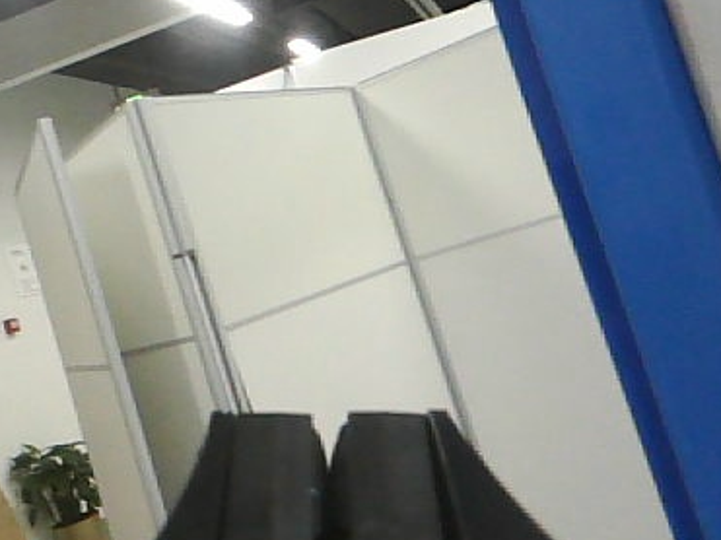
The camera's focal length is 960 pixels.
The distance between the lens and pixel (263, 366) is 219 cm.
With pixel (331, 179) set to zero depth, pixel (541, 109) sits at -219 cm.
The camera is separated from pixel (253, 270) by 225 cm.
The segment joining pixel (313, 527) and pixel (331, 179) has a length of 251 cm.
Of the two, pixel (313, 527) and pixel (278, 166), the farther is pixel (278, 166).
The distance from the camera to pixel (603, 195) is 36 cm.
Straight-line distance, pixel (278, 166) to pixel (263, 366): 56 cm.
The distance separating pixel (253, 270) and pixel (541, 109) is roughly 188 cm.
